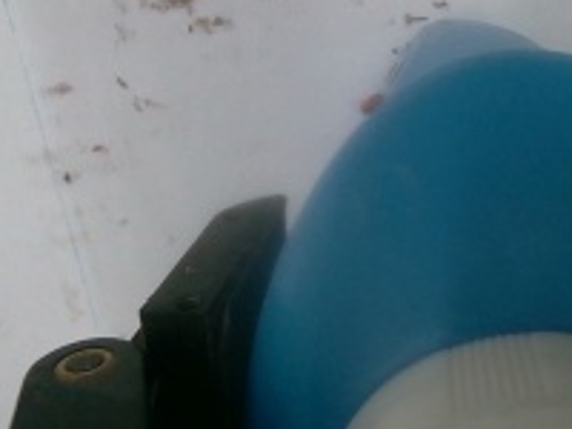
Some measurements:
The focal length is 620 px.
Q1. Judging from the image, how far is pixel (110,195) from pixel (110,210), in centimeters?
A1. 0.5 cm.

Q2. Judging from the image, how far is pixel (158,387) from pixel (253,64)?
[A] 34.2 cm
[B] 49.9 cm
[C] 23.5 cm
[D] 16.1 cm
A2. D

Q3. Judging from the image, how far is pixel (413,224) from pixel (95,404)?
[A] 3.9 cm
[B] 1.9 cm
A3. A

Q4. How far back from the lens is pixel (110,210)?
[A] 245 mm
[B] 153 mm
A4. A

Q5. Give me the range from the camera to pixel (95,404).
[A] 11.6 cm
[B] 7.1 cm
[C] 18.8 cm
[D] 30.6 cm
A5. B

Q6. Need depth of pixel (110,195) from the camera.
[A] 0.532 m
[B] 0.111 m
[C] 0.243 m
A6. C

